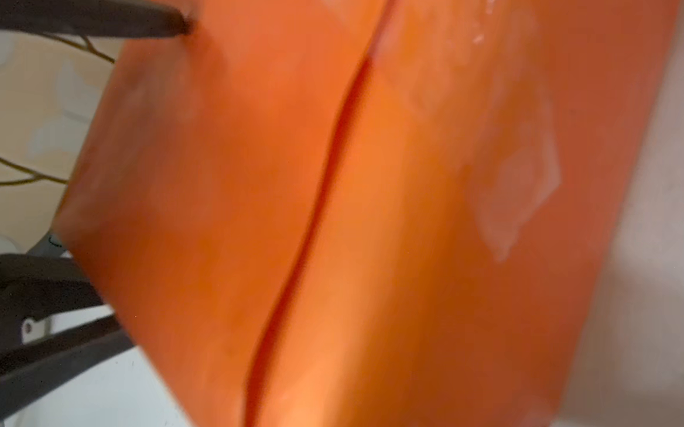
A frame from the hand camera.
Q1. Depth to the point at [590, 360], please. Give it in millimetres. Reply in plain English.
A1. Maybe 83 mm.

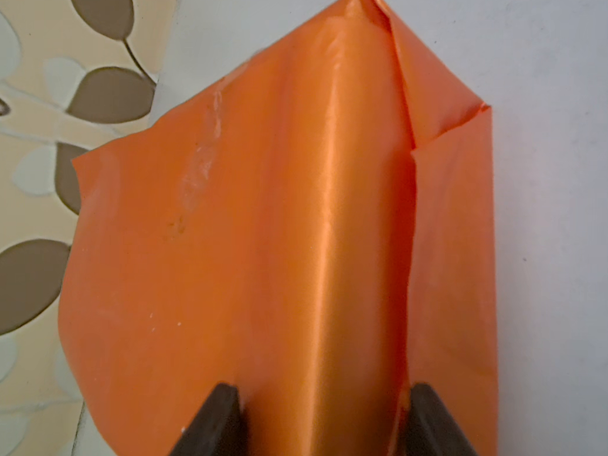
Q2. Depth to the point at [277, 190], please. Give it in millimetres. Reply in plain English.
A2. Maybe 105 mm.

